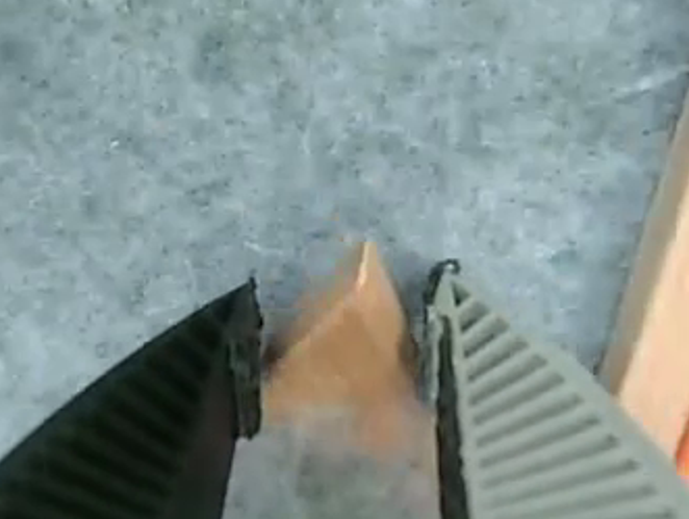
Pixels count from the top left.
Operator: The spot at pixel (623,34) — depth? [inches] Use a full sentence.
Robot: The camera sees the spot at pixel (623,34) at a depth of 4.5 inches.
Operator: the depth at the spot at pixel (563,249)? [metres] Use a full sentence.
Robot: Measured from the camera, the spot at pixel (563,249) is 0.127 metres away.
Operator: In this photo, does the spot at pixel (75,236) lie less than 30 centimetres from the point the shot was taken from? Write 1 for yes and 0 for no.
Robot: 1
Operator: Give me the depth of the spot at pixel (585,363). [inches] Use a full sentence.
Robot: In camera coordinates, the spot at pixel (585,363) has a depth of 5.2 inches.
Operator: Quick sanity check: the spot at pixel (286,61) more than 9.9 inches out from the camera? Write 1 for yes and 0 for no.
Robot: 0
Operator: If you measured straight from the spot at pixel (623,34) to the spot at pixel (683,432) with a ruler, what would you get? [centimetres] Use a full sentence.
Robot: The direct distance between the spot at pixel (623,34) and the spot at pixel (683,432) works out to 5.2 centimetres.
